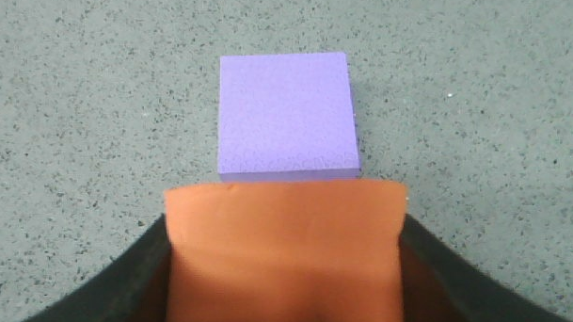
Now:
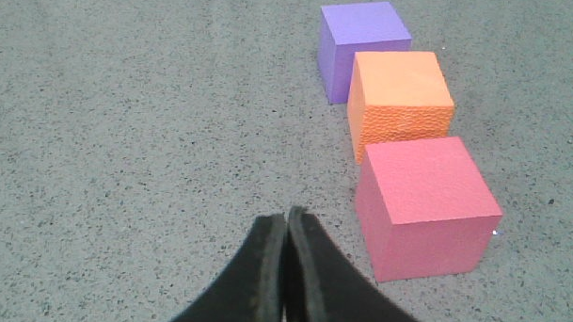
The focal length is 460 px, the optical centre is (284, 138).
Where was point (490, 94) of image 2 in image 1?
[500, 220]
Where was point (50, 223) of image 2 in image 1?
out of view
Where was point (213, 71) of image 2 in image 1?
[68, 121]
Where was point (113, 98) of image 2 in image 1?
out of view
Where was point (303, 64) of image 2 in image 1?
[213, 117]
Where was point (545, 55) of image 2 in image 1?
out of view
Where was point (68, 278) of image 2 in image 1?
out of view
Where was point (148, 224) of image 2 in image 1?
out of view
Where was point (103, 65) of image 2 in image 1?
out of view
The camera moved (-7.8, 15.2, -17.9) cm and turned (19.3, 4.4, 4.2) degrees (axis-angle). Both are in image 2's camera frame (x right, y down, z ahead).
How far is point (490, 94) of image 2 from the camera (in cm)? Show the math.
Same point in image 1: (500, 220)
Lens distortion: small
Corrected for the turn = (500, 220) rotated by (-19.3, -4.4, -4.2) degrees = (493, 373)
Disparity in y = 373 - 94 = 279 px
Pixels from centre = 373 - 138 = 235 px
Depth = (focal length * move down - pixels from centre * move ahead) / disparity = (460 * 15.2 - 235 * (-17.9)) / 279 = (6992 - (-4206.5)) / 279 = 11198.5 / 279 = 40.1 cm
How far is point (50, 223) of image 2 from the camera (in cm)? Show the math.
Same point in image 1: out of view, so can't triangulate
Depth by eye ≈ 30.7 cm
